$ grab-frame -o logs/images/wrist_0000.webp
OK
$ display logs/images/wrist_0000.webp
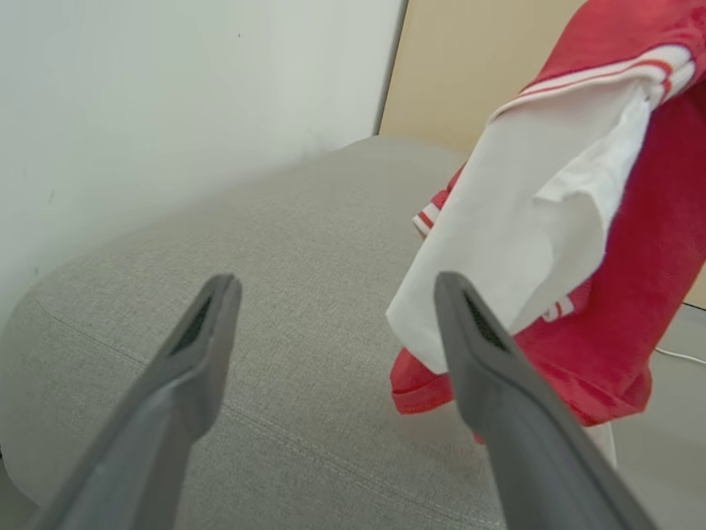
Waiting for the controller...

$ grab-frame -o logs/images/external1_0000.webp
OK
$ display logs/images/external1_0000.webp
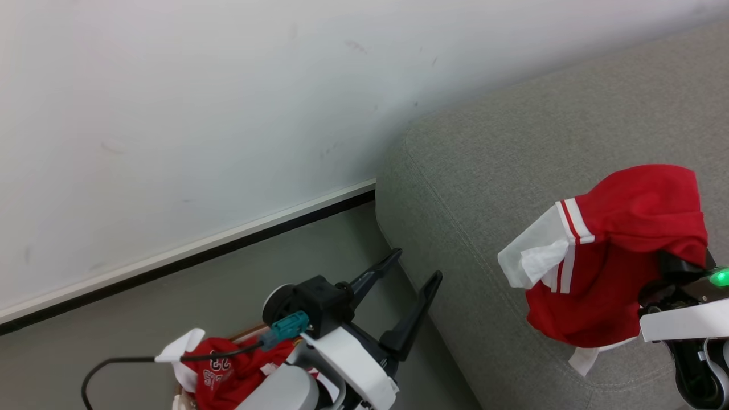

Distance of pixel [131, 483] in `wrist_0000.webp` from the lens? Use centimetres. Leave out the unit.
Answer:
6.2
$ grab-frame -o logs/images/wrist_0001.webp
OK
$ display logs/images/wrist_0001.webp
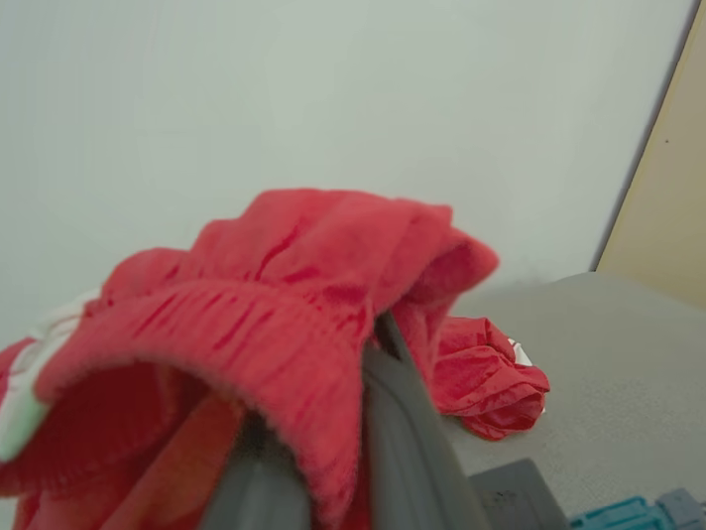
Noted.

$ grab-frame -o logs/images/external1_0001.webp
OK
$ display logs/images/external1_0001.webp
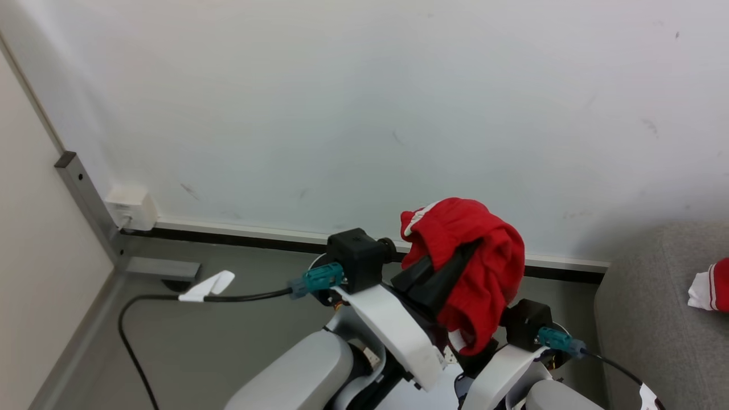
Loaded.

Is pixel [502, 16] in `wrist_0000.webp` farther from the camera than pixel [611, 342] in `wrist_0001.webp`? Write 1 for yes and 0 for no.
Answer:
1
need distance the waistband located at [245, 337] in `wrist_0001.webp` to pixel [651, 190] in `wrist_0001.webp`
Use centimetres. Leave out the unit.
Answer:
173.3
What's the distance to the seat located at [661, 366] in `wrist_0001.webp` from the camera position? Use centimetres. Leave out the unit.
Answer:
77.7
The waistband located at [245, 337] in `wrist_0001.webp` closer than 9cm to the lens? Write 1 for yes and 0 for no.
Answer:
1
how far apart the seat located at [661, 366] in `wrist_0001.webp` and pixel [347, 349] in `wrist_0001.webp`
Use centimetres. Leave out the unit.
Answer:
86.4
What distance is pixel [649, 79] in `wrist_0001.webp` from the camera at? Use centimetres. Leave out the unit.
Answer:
147.5
